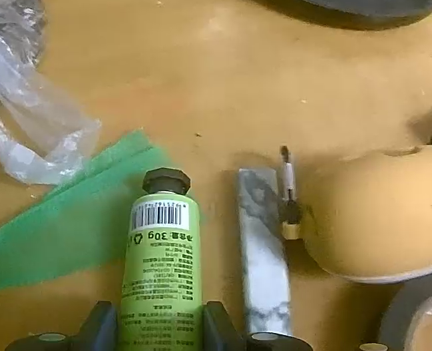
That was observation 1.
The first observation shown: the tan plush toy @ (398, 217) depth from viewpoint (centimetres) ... 13.2
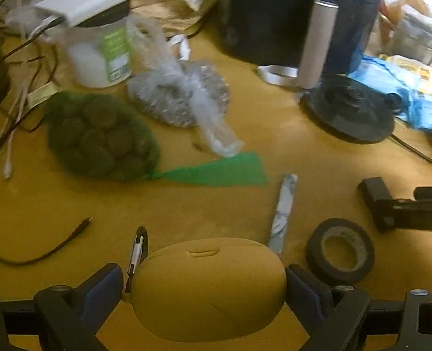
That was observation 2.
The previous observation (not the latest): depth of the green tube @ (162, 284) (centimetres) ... 13.1
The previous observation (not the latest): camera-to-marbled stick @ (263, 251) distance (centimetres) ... 15.4
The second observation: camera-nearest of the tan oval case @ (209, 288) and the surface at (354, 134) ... tan oval case @ (209, 288)
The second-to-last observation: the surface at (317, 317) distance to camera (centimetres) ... 14.6
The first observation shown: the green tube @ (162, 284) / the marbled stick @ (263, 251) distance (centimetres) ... 3.7
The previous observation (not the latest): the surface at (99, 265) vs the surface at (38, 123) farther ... surface at (38, 123)
